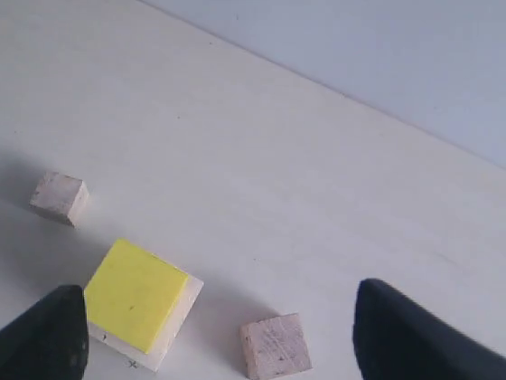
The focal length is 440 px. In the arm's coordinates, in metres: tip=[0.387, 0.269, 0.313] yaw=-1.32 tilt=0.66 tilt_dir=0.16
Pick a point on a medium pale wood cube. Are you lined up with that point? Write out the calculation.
Medium pale wood cube: at (276, 352)
Spot straight below the gripper: (184, 324)
Error right in the image ≈ 0.080 m
Error up in the image ≈ -0.023 m
Image right, in the arm's axes = (cos(yaw), sin(yaw)) = (cos(-1.32), sin(-1.32)) = (0.248, -0.969)
Image up, in the arm's axes = (-sin(yaw), cos(yaw)) = (0.969, 0.248)
Move = error right · image right + error up · image up = 0.080 · (0.248, -0.969) + (-0.023) · (0.969, 0.248) = (-0.002, -0.083) m
Target = tip + move = (0.387, 0.269) + (-0.002, -0.083) = (0.385, 0.186) m
Length of the move = √((-0.002)² + (-0.083)²) = 0.083 m
Lined up (within 0.02 m)? 0.083 ≥ 0.02, so no
